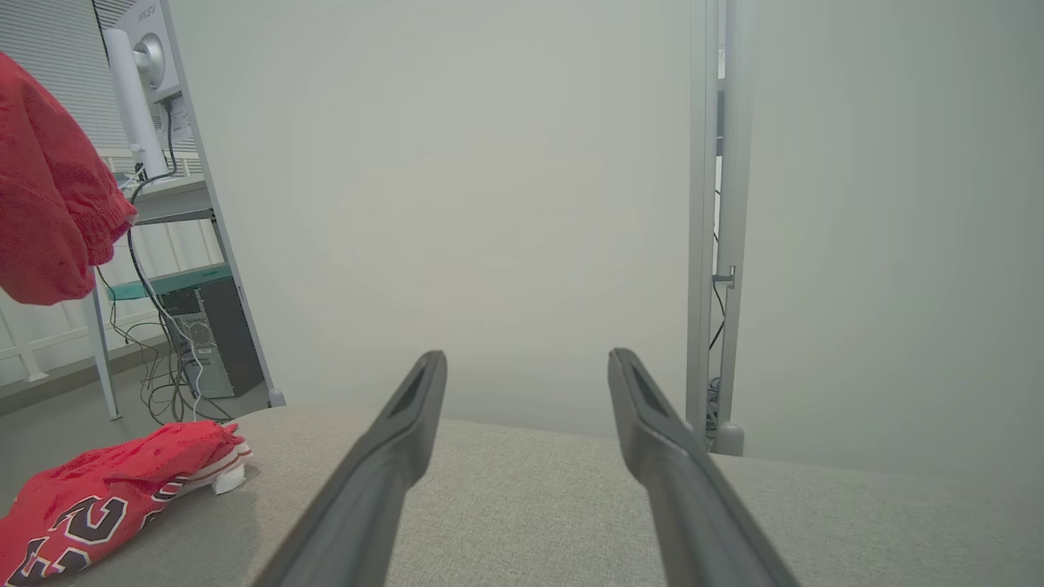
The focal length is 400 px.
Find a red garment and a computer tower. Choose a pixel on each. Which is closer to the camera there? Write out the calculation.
Red garment: at (88, 502), depth ~ 32.3 cm
Computer tower: at (205, 306), depth ~ 143.9 cm
Compare the depths: 32.3 < 143.9
Closer to the camera: red garment
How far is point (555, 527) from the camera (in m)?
0.301
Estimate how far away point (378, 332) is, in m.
0.811
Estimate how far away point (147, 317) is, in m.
2.044
